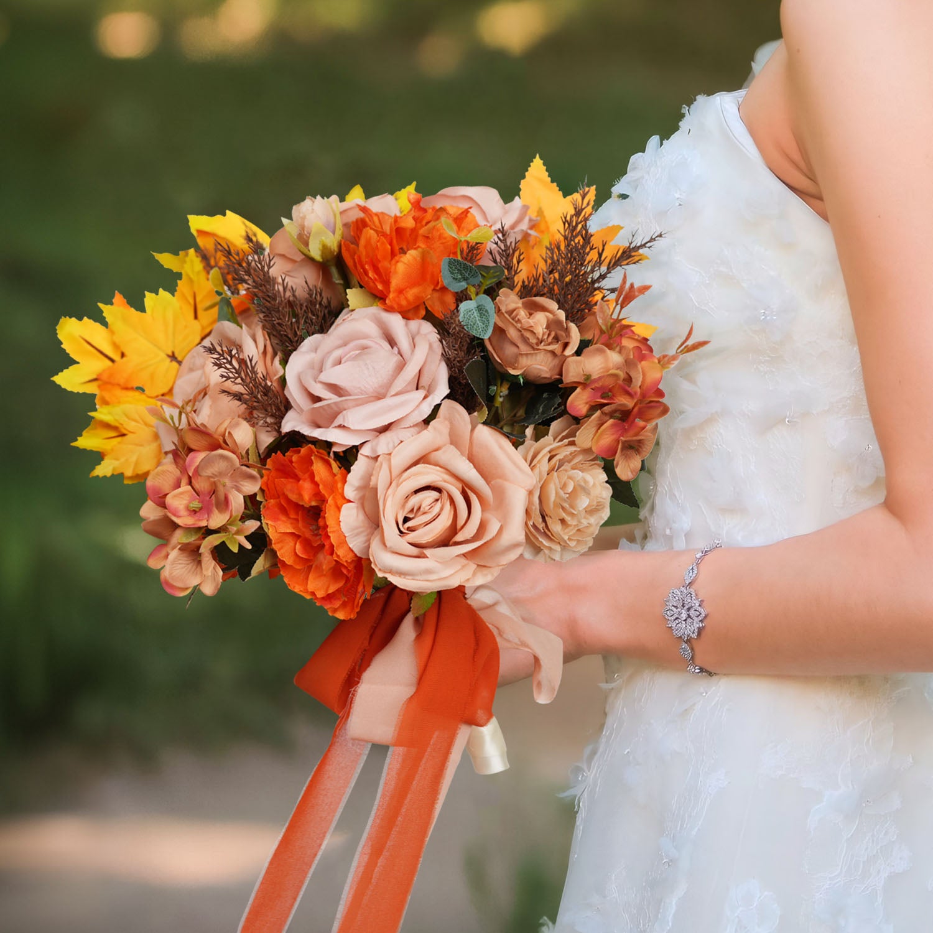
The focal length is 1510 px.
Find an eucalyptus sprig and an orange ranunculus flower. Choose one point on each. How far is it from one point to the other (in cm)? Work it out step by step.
Eucalyptus sprig: at (472, 281), depth ≈ 70.2 cm
Orange ranunculus flower: at (313, 530), depth ≈ 71.0 cm
Offset across the image ≈ 13.9 cm
Depth offset = 71.0 − 70.2 = 0.8 cm
Distance = √(offset across the image² + depth offset²) = √(13.9² + 0.8²) = 13.9 cm
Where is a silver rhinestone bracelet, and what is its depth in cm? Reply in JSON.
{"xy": [688, 611], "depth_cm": 75.9}
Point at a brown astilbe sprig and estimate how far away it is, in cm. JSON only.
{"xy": [570, 264], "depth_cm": 71.6}
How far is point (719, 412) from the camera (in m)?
0.805
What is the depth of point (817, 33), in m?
0.678
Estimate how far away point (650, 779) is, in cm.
80.5
